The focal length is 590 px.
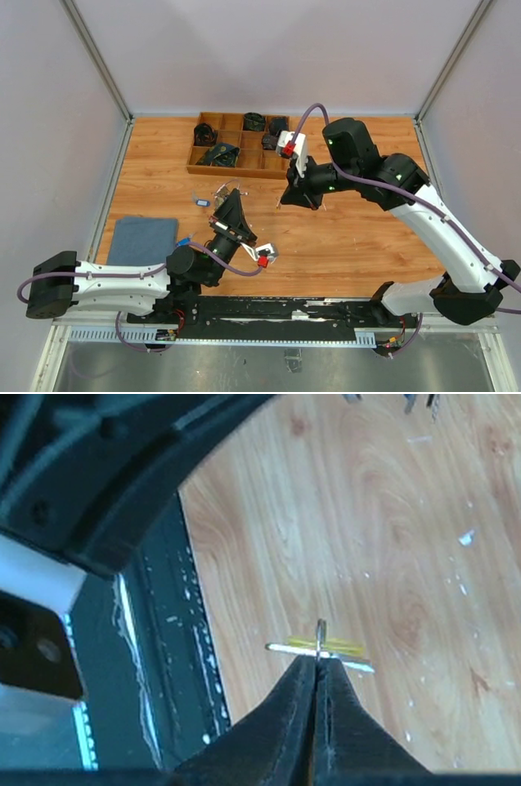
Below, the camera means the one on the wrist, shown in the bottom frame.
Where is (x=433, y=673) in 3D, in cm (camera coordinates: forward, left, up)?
(45.4, -13.8, -6.7)

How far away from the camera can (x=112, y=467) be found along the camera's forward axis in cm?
18.7

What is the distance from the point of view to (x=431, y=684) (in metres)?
0.45

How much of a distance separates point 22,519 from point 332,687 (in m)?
0.11

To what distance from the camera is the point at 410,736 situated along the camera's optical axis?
0.45 meters

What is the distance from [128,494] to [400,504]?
32.4 cm

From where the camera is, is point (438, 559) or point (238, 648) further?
point (238, 648)

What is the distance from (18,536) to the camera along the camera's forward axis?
19.1 cm

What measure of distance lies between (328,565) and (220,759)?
409 millimetres

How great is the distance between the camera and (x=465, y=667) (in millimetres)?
448

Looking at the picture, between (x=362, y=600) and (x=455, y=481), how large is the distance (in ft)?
0.41

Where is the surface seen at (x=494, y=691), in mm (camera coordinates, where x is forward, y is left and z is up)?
(439, -184, -80)

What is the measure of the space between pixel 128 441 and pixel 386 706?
33.8cm

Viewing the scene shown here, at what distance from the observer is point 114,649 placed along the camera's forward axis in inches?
20.45

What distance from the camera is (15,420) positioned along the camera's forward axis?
0.614ft

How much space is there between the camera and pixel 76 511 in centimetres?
18.9

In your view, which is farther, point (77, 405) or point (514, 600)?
point (514, 600)

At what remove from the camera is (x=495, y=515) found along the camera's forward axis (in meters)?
0.46

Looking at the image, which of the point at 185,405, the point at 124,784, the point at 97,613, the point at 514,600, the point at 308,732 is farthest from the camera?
the point at 97,613

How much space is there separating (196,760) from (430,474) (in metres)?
0.43

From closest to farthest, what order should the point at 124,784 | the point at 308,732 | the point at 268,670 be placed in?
the point at 124,784 → the point at 308,732 → the point at 268,670

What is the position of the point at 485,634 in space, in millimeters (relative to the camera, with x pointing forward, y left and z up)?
(447, -179, -35)

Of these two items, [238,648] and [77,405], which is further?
[238,648]
